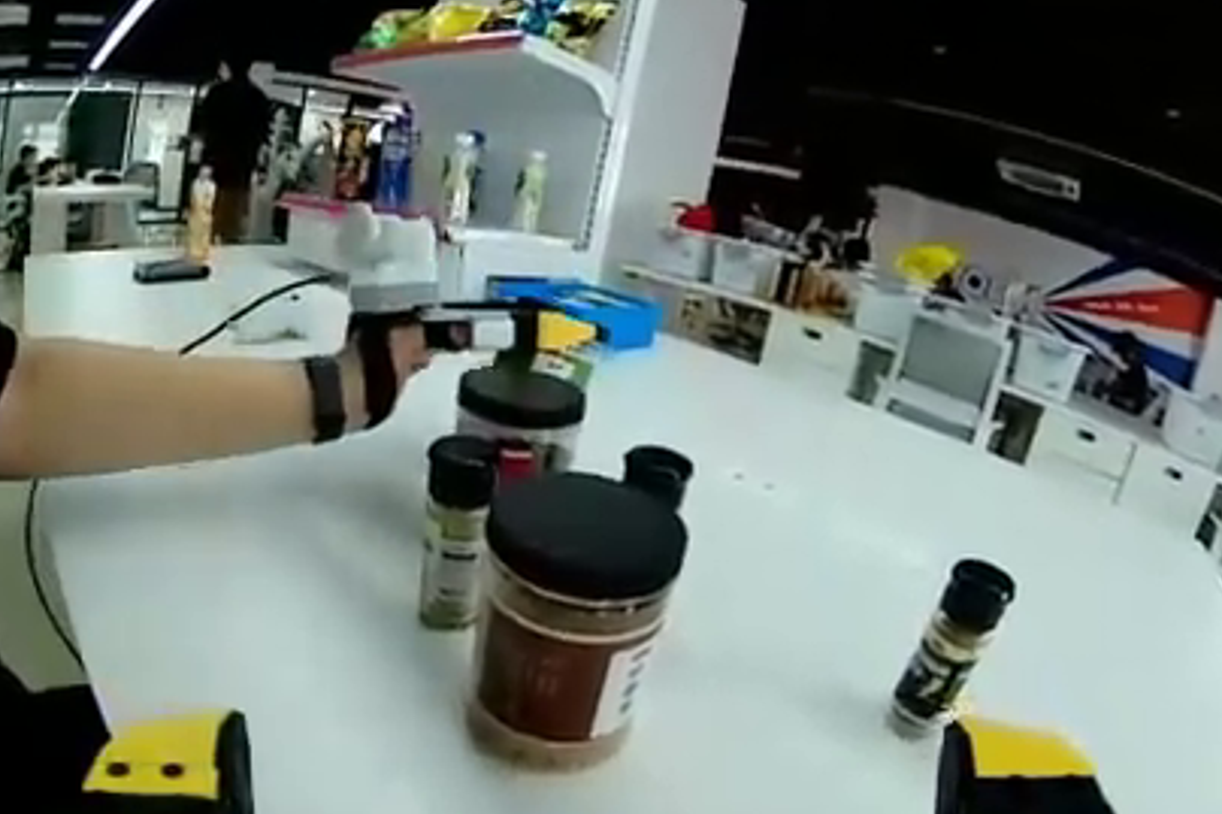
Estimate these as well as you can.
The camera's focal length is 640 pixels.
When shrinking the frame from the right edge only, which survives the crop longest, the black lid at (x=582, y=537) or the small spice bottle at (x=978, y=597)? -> the black lid
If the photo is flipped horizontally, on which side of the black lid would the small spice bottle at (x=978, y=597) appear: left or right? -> left
